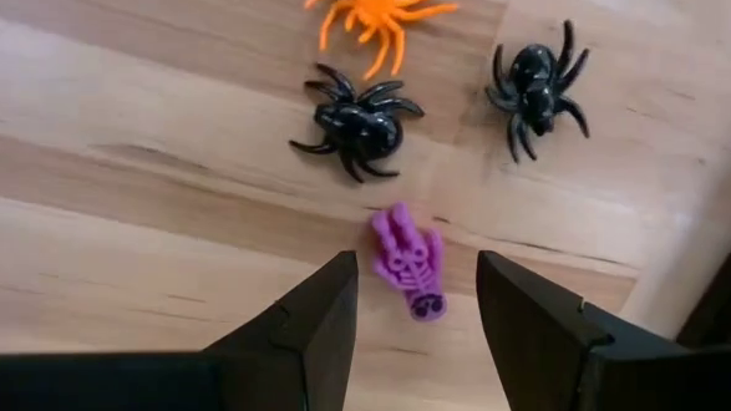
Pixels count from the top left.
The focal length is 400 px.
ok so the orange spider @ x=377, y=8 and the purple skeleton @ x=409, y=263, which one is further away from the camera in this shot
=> The purple skeleton is the farther one.
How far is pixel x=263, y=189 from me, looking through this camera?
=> 10.7 cm from the camera.
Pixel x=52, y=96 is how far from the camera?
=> Approximately 9.6 cm.
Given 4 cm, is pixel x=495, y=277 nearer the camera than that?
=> nope
